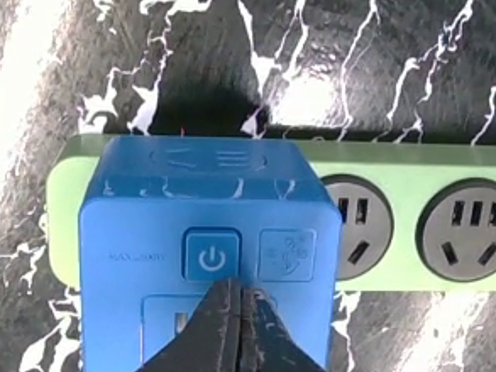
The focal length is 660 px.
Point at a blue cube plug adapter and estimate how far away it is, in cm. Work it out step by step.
Location: (183, 213)
Endpoints: (79, 268), (337, 261)
Size in the image = √((337 − 79)² + (268 − 261)²) = 258 px
Physical size ≈ 5.8 cm
Distance = focal length × physical size ÷ size in the image = 660 × 5.8 ÷ 258 = 14.8 cm
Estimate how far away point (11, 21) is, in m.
0.212
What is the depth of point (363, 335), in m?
0.264
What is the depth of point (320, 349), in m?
0.158
